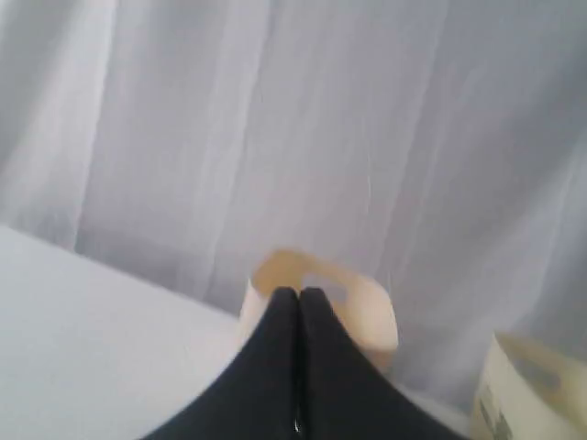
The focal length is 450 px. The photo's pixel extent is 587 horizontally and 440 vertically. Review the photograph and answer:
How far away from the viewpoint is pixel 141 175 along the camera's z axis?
32.23 inches

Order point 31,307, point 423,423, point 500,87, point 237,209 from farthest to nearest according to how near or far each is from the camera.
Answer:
point 237,209, point 500,87, point 31,307, point 423,423

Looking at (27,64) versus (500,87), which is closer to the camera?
(500,87)

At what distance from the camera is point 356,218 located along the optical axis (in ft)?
2.525

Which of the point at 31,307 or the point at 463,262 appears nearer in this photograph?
the point at 31,307

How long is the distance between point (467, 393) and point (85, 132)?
80.6 cm

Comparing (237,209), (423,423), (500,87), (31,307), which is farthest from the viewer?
(237,209)

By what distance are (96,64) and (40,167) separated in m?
0.219

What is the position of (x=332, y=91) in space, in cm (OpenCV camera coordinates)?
(6.8, -18.1, 75.4)

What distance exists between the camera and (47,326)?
588 millimetres

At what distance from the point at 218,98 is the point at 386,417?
76.2 cm

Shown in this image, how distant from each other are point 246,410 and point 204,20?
0.796 meters

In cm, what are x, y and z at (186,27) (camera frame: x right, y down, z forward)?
(-18.0, -29.6, 78.0)

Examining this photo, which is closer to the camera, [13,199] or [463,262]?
[463,262]

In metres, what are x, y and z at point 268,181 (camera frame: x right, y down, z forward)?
(-0.041, -0.033, 0.786)

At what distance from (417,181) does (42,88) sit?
0.687 meters

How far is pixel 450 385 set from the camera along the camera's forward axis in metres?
0.766

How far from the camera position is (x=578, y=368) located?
53.9cm

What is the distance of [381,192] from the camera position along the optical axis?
75.9cm

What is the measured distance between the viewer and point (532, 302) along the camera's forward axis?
741mm

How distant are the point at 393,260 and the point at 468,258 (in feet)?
0.396

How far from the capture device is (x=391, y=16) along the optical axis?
72.6cm

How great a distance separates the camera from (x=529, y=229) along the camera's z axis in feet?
2.393
